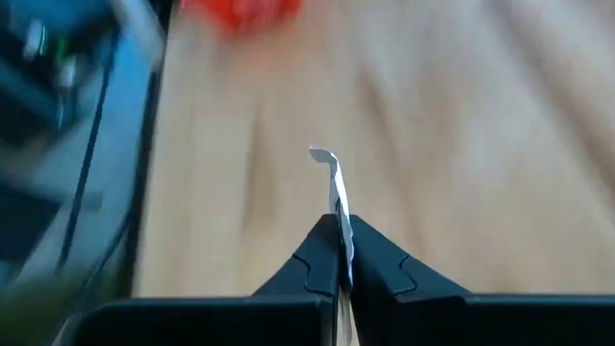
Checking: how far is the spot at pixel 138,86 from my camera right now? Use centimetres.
The camera is 39.2cm from the spot at pixel 138,86.
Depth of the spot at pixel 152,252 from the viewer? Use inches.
The depth is 10.7in.
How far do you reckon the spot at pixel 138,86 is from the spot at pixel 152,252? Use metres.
The distance is about 0.222m.
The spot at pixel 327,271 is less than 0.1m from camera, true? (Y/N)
Y
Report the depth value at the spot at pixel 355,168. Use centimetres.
22.4cm from the camera.
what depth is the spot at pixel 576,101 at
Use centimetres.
Depth: 18.0cm.
